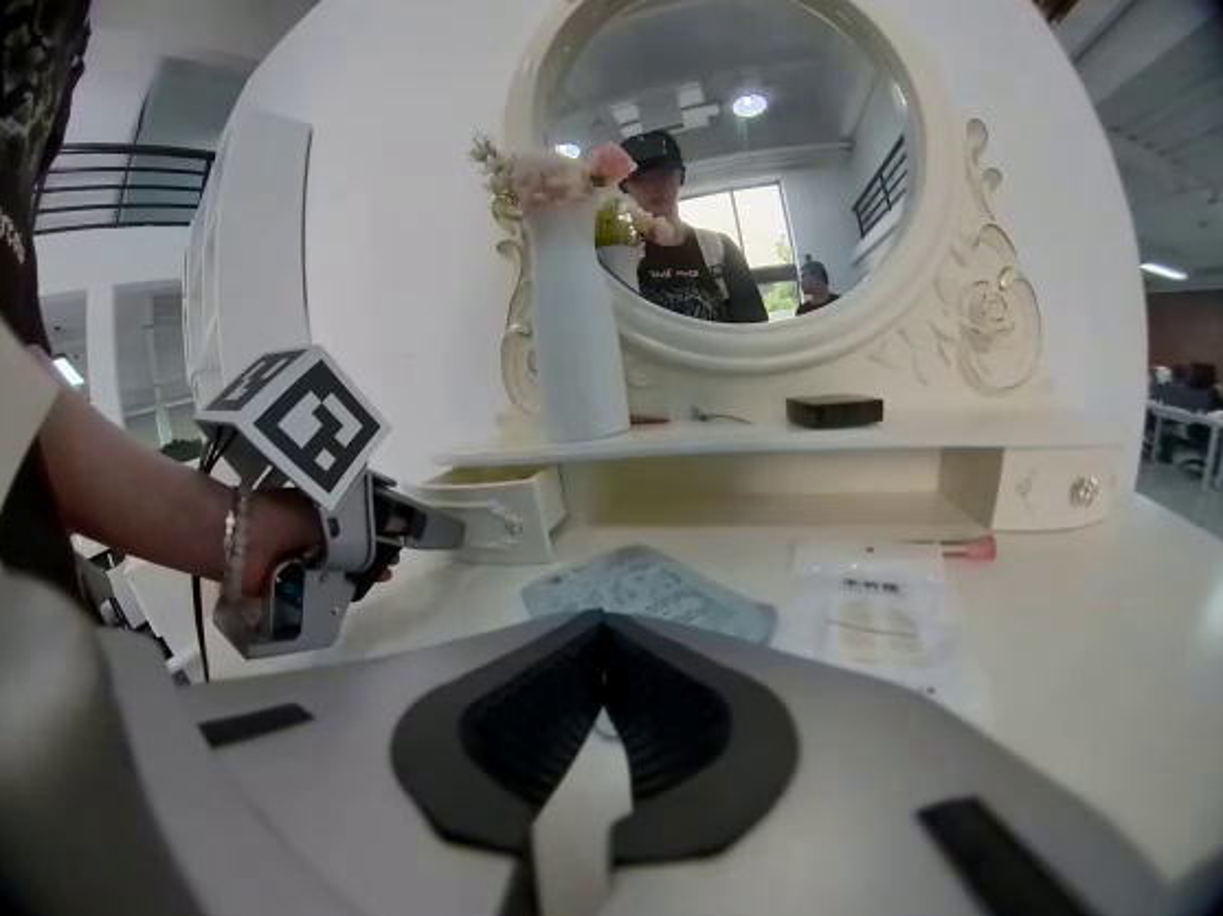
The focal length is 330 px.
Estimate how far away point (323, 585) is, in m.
0.14
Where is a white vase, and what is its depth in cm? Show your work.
Pixel: (571, 310)
Opposite edges: (534, 326), (613, 316)
Apparent span = √((613 - 534)² + (326 - 316)²) = 80 px
Real span ≈ 7.6 cm
Distance from the camera = focal length × real span / apparent span = 330 × 7.6 / 80 = 31.4 cm
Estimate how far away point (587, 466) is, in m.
0.34
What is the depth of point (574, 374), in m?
0.30
